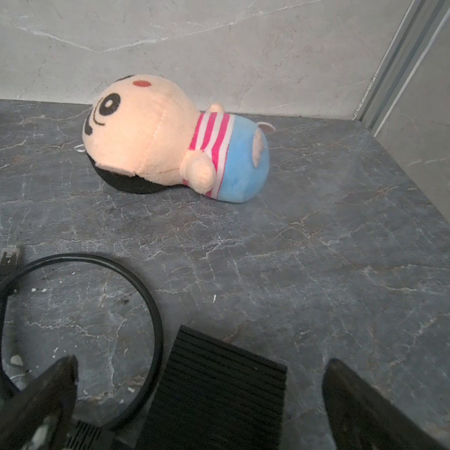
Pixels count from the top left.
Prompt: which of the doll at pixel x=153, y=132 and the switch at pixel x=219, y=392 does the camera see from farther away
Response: The doll.

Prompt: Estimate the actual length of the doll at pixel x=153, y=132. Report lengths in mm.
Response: 158 millimeters.

